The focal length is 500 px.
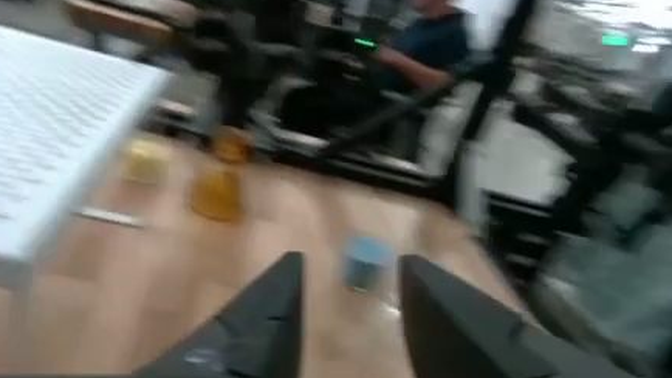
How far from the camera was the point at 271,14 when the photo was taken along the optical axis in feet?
1.87

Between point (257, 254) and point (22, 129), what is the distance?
0.975 ft

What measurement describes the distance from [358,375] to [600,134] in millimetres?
627

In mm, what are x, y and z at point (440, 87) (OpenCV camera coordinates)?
(160, -157, 789)

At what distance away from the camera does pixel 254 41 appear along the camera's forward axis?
555 millimetres

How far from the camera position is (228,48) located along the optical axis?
54.8 centimetres

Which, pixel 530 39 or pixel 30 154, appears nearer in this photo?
pixel 30 154

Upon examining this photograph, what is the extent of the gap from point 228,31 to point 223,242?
22.7 cm

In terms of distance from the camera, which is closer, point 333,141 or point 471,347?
point 471,347

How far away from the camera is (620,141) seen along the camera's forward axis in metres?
0.80

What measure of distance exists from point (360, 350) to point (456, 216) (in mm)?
443

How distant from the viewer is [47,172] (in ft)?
0.73

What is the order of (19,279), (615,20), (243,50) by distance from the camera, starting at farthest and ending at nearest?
(615,20) → (243,50) → (19,279)

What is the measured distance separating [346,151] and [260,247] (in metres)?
0.31

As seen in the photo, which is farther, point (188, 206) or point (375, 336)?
point (188, 206)

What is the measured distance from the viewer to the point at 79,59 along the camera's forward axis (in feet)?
1.31

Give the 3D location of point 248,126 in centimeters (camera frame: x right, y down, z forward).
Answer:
(-13.2, -9.4, 74.9)

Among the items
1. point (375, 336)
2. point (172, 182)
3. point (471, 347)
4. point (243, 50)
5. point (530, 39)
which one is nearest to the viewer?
point (471, 347)

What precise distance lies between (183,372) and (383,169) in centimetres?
81.0

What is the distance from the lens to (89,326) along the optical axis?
0.35m

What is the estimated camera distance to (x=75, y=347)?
0.33 m

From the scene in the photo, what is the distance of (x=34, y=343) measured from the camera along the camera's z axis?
1.064 feet

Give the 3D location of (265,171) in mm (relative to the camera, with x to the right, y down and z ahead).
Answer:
(-107, -26, 749)
